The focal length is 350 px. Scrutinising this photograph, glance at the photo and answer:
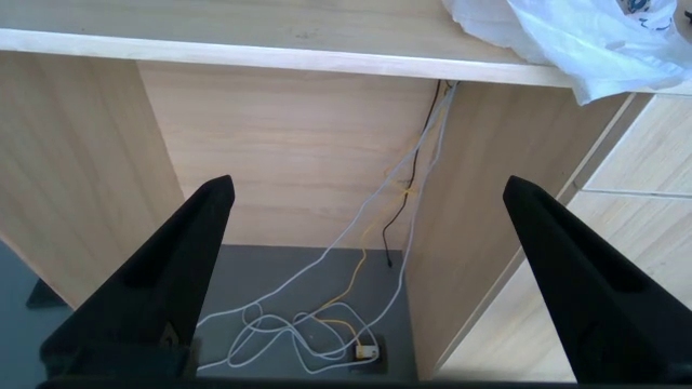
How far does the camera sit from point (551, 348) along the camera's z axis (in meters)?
0.79

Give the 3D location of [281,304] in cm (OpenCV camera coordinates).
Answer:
(-21.3, 31.8, 117.0)

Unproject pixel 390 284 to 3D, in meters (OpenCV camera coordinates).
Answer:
(0.144, 0.268, 1.224)

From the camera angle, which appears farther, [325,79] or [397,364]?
[397,364]

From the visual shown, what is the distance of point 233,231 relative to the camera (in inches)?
48.83

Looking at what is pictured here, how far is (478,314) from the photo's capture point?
69.0 cm

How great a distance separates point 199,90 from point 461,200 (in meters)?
0.65

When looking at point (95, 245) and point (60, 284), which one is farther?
point (95, 245)

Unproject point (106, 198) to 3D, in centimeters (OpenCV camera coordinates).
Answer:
(-48.4, -1.5, 72.5)

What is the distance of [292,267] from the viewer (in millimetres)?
1251

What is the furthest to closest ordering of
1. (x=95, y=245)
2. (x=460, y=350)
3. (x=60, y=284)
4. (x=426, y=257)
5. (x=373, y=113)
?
1. (x=426, y=257)
2. (x=373, y=113)
3. (x=460, y=350)
4. (x=95, y=245)
5. (x=60, y=284)

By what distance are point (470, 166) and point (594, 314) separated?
27.45 inches

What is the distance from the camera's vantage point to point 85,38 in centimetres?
27.9

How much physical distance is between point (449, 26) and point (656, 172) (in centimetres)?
28.3

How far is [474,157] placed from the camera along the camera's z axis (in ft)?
2.40

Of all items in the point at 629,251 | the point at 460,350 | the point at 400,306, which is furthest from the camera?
the point at 400,306

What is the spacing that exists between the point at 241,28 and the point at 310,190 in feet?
2.57

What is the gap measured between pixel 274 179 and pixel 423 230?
18.00 inches

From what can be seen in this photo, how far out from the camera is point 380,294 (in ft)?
3.94

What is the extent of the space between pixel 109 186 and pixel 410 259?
0.84 m

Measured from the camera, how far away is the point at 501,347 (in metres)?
0.79

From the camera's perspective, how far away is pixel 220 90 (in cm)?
85.1

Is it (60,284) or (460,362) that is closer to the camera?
(60,284)
